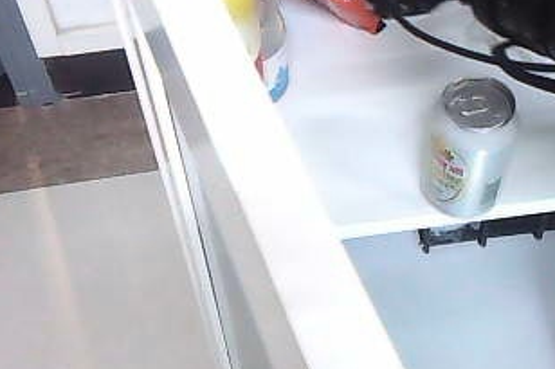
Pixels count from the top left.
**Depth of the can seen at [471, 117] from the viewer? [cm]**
60.6 cm

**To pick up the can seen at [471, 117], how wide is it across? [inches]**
2.5 in

